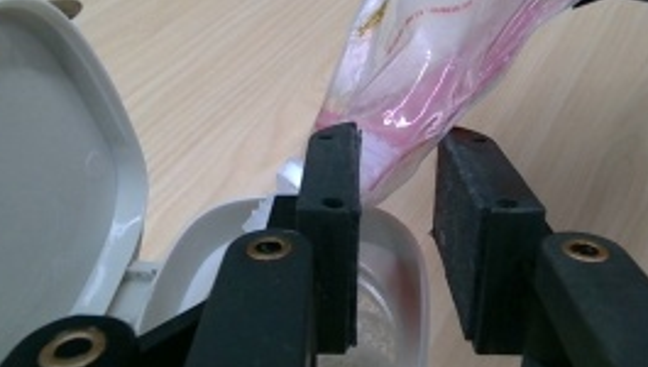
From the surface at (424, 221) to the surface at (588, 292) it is 21.8 cm.
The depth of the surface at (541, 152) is 30.7 cm.
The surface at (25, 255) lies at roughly 12.8 cm from the camera.
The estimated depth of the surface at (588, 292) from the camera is 6.4 cm.
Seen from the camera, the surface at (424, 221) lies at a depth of 28.1 cm.
